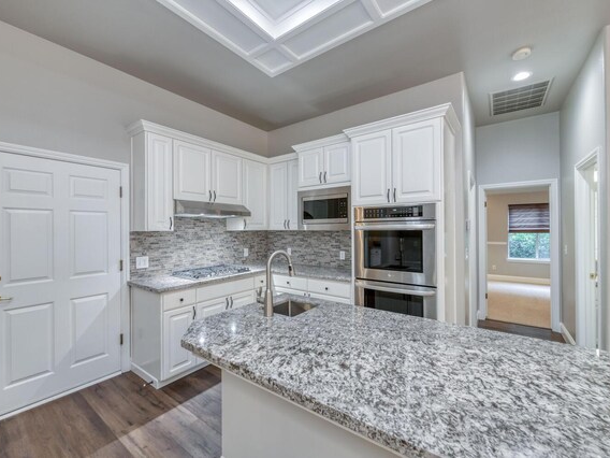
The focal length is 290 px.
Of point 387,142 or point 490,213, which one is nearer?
point 387,142

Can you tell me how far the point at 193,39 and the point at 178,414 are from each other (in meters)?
3.05

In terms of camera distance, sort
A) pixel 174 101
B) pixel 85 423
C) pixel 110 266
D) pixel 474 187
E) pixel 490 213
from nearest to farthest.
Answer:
pixel 85 423
pixel 110 266
pixel 174 101
pixel 474 187
pixel 490 213

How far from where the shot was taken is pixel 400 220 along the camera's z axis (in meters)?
2.67

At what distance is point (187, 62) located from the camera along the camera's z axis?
2.67 meters

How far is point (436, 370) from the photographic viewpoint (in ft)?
3.47

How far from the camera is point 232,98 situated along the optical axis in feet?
11.2

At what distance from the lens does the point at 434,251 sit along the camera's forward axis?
250 centimetres

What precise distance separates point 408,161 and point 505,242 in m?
7.43

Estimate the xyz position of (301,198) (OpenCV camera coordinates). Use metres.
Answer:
(-0.06, -0.38, 3.60)

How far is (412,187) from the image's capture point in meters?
2.63

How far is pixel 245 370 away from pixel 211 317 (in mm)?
641

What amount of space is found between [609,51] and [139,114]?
423cm

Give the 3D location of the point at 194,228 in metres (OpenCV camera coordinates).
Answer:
(-1.37, -0.01, 3.49)

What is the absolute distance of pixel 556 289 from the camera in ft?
14.2

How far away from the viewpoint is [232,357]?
116 cm

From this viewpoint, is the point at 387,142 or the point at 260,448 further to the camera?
the point at 387,142

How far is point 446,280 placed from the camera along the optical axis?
266 cm

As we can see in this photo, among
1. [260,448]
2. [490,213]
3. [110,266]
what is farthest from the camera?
[490,213]

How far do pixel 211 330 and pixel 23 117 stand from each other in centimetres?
244

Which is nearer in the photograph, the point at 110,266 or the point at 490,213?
the point at 110,266

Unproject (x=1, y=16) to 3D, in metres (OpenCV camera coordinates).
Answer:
(-2.30, -1.61, 2.08)

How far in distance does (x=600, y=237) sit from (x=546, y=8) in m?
1.90
